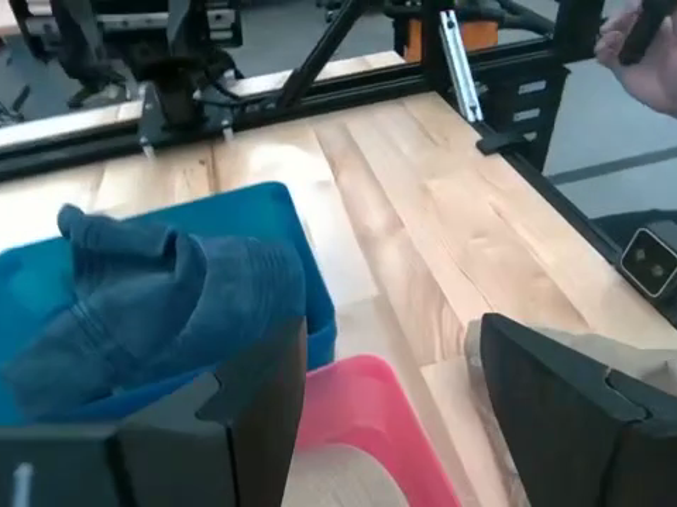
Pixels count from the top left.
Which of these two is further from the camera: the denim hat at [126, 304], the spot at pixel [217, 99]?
Probably the spot at pixel [217, 99].
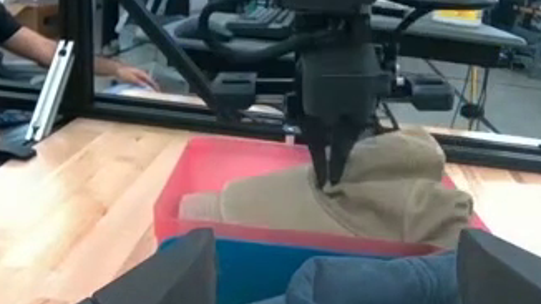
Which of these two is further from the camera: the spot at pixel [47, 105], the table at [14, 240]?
Probably the spot at pixel [47, 105].
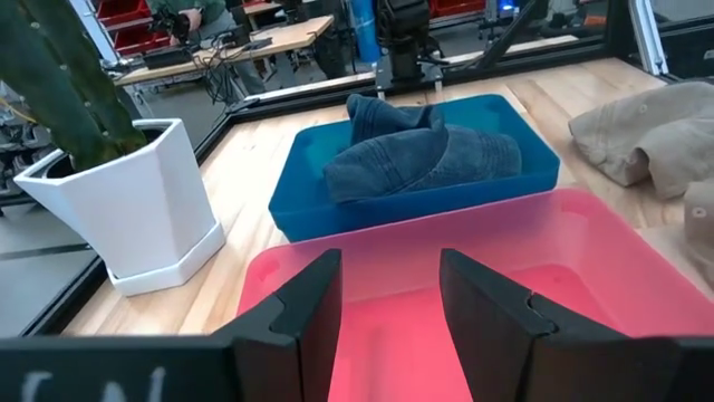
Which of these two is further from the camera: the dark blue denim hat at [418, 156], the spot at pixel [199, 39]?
Probably the spot at pixel [199, 39].
